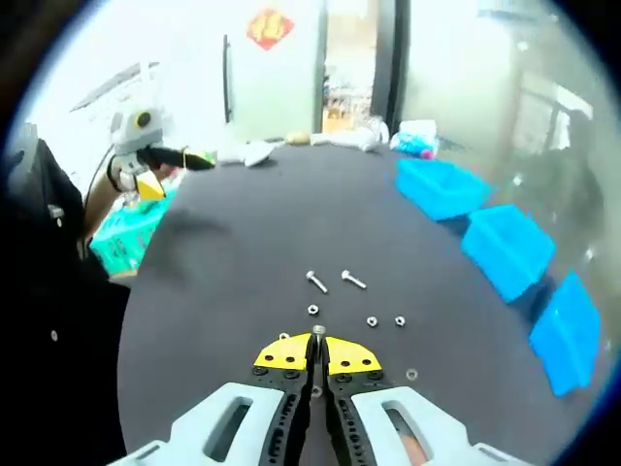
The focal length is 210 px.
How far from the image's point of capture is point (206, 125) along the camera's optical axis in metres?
1.278

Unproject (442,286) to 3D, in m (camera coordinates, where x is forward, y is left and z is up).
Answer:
(0.184, -0.128, -0.049)

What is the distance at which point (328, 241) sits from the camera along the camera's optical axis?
232 mm

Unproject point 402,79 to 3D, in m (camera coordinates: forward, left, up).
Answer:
(0.551, -0.307, 0.602)

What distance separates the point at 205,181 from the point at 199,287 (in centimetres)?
26.8

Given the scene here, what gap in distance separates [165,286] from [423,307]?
0.260 metres

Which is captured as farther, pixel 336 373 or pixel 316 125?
pixel 316 125

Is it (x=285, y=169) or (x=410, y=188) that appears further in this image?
(x=285, y=169)

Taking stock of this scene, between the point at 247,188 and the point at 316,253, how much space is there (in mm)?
187

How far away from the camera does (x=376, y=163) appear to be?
0.438 metres

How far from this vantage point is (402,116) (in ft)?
2.118

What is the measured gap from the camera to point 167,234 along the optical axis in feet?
0.756

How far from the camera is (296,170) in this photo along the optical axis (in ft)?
1.257

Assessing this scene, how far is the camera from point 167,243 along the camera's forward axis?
21.7cm

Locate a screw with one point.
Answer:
(316, 332)

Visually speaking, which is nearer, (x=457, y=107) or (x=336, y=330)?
(x=336, y=330)

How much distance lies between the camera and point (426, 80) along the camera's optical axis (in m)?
0.456

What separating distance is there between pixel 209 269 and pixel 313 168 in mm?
284
